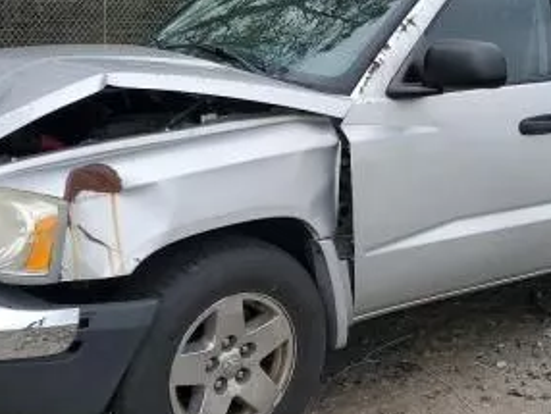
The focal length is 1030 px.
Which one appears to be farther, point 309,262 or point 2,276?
point 309,262

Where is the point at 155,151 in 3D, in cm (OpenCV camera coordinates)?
(-36, -17, 313)

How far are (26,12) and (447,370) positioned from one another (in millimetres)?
6220

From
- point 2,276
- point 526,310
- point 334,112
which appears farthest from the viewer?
point 526,310

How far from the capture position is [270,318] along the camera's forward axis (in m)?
3.38

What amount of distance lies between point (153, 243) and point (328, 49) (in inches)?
46.5

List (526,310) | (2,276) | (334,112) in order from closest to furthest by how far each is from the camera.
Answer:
(2,276) < (334,112) < (526,310)

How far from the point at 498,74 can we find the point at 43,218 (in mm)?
1655

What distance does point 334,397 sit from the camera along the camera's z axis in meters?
4.13

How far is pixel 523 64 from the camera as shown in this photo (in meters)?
4.13

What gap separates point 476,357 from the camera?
4.55 metres

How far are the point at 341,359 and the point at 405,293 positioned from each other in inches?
31.1

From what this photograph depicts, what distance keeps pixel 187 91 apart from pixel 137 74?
0.16 metres

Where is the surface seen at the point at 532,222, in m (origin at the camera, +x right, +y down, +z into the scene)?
(1.04, 0.06, 4.12)

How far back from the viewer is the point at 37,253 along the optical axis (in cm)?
292

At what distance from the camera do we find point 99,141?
3.26 meters

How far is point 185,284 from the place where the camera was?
3.12 m

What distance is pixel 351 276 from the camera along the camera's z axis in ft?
11.8

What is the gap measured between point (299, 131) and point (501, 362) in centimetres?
169

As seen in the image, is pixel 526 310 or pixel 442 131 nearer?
pixel 442 131

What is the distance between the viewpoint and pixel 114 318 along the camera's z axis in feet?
9.82

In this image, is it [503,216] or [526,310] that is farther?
[526,310]

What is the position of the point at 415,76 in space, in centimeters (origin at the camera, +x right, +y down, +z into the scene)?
(51, -48, 371)
